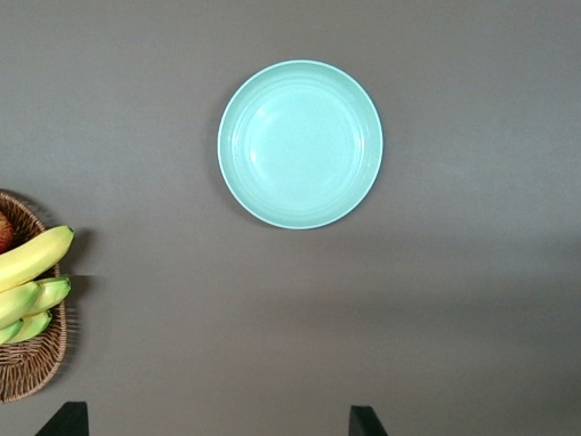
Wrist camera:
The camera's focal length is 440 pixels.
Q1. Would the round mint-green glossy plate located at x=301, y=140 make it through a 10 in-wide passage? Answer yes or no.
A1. yes

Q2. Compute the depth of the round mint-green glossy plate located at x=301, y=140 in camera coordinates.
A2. roughly 21.6 in

